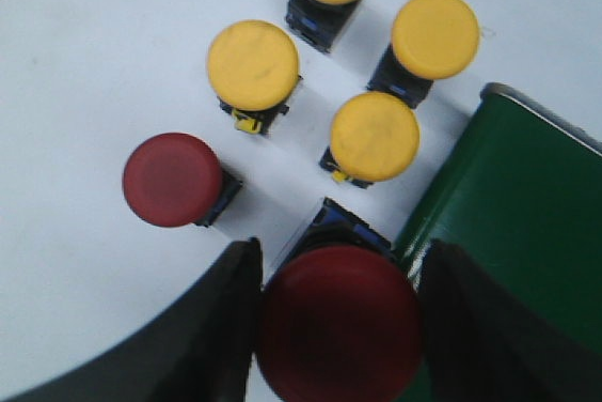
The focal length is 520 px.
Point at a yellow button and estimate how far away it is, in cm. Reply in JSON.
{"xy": [252, 61], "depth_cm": 21.6}
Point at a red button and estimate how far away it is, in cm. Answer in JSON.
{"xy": [172, 173], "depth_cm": 20.9}
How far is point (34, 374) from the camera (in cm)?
26.8
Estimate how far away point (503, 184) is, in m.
0.229
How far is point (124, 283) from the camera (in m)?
0.276
